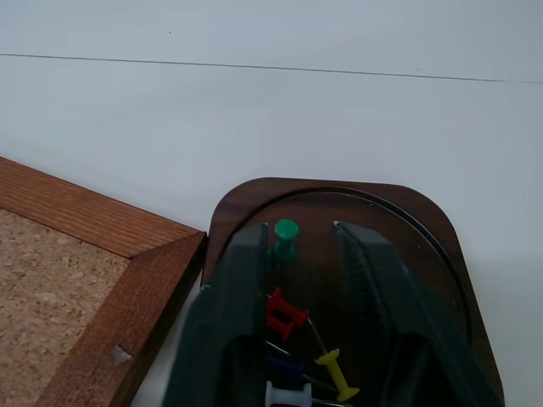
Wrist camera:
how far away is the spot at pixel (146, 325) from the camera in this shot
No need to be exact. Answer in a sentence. Its depth is about 12 cm.
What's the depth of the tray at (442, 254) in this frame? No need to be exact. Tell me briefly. 14 cm or so.
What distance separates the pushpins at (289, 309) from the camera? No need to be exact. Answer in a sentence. It's 13 cm away.
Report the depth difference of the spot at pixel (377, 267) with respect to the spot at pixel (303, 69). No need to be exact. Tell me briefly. About -14 cm.
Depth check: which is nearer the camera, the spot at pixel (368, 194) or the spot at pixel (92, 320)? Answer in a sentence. The spot at pixel (92, 320) sits closer.
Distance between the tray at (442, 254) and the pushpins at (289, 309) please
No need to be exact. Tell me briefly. Estimated: 7 cm.
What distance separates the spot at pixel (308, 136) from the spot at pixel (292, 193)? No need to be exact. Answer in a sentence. I'd say 4 cm.
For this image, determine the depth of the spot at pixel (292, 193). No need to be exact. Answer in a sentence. The camera is 16 cm from the spot at pixel (292, 193).
